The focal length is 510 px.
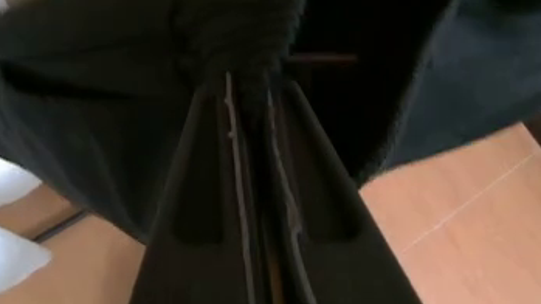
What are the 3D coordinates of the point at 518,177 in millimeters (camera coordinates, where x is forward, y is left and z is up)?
(1501, -683, -67)

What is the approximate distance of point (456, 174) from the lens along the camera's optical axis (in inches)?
57.42

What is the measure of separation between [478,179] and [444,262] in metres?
0.259

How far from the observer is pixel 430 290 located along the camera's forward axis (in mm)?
1353

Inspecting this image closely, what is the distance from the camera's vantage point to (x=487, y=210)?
145.2 cm

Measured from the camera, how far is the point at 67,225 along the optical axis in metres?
1.215

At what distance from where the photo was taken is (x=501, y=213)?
1460 mm

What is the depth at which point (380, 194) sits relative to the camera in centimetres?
139.5

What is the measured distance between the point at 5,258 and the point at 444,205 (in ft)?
3.673

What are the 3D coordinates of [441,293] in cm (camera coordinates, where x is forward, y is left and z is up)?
(135.8, -42.2, -35.3)

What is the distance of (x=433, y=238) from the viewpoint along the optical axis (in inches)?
54.96

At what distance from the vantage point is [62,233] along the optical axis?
1.213 metres

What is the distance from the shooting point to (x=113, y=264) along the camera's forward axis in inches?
48.29

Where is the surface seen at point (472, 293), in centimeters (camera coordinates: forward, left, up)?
(137.7, -50.4, -35.5)
